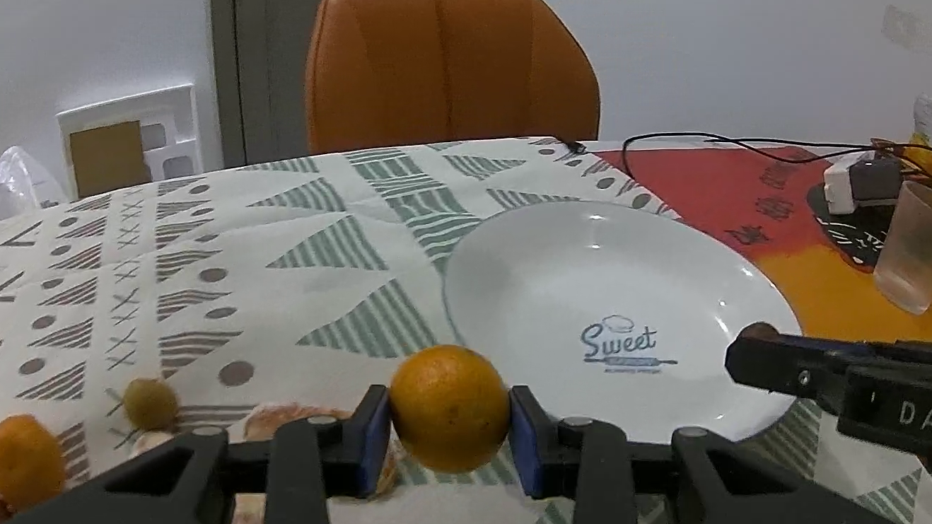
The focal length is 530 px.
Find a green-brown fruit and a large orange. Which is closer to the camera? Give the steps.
Green-brown fruit: at (148, 399), depth ≈ 20.8 cm
Large orange: at (447, 392), depth ≈ 13.0 cm
Compare the depths: 13.0 < 20.8
Closer to the camera: large orange
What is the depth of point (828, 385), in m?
0.134
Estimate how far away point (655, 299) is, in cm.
32.0
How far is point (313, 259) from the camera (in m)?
0.335
